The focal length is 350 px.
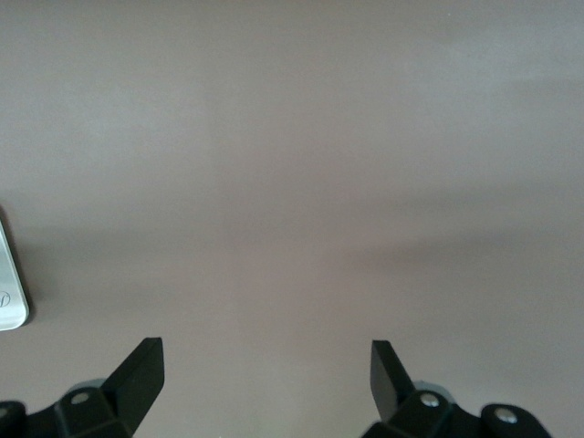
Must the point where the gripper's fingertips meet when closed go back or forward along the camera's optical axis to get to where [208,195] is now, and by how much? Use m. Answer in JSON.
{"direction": "forward", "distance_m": 0.377}

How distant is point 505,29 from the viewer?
0.496m

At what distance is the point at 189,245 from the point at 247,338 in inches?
7.27

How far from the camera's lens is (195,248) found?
559 mm

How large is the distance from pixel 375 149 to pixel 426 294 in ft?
0.835

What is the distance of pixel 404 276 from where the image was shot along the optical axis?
57.6cm

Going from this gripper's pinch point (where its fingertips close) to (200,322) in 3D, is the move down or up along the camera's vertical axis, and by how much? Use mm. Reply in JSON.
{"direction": "down", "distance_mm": 111}

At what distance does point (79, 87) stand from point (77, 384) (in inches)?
19.43

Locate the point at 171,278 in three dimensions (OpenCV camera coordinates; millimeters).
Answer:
(-199, 94, 570)

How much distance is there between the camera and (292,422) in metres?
0.635

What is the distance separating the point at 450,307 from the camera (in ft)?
1.934

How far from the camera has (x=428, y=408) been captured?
10.1cm

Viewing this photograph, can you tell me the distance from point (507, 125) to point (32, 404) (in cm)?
91.5

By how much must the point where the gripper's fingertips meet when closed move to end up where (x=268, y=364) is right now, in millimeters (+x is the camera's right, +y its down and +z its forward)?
(-33, 189, 443)

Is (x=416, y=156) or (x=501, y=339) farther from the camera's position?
(x=501, y=339)

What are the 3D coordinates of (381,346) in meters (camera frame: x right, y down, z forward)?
(0.035, 0.050, 0.139)

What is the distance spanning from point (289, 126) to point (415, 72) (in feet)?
0.647

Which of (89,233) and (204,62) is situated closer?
(204,62)

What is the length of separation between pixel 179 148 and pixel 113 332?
33.1cm

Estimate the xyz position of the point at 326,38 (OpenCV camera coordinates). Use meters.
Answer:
(0.045, -0.256, 0.494)

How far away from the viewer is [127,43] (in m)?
0.491

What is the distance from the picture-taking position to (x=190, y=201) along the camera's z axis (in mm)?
542

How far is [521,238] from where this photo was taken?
0.564 metres

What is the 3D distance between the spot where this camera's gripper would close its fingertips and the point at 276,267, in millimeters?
405

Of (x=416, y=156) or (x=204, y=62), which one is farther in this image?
(x=416, y=156)
